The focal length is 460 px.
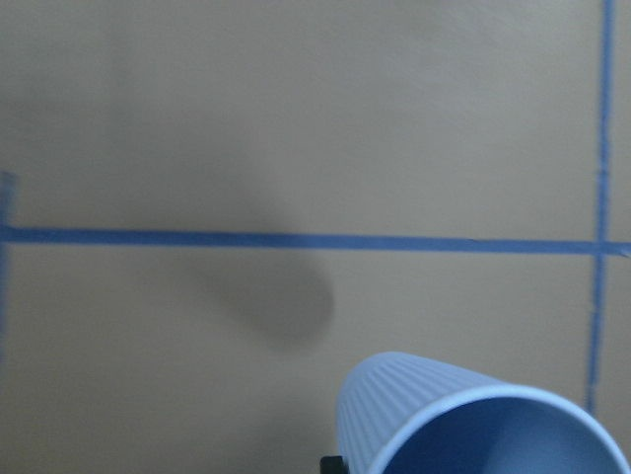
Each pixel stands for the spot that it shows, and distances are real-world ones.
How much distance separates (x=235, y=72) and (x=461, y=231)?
0.184 meters

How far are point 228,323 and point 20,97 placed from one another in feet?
0.601

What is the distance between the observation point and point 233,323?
0.958 feet

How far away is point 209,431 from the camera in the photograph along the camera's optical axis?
0.951 ft

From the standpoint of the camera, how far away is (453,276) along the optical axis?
0.317 meters

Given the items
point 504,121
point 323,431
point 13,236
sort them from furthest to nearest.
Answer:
point 504,121, point 323,431, point 13,236

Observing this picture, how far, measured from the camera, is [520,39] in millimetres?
324

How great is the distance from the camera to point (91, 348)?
0.278 m

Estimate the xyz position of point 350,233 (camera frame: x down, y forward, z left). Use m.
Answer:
(-0.004, 0.305, -0.023)

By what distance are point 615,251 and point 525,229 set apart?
0.247ft

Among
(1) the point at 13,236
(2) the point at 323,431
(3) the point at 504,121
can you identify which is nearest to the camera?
(1) the point at 13,236

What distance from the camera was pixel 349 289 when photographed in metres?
0.305

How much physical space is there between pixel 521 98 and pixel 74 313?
328 millimetres

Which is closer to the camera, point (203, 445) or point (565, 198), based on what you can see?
point (203, 445)

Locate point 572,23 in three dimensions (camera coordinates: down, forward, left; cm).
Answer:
(-15.7, 33.1, -18.6)

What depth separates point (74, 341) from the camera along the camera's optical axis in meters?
0.276

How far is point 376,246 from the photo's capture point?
12.12 inches

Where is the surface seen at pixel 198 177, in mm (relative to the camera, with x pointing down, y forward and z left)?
(-39, 288, 73)

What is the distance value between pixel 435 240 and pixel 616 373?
175 millimetres

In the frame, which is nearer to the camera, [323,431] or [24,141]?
[24,141]

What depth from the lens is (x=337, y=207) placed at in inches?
11.93

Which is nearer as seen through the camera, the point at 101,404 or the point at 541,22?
the point at 101,404

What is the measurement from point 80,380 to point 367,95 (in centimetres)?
25.5
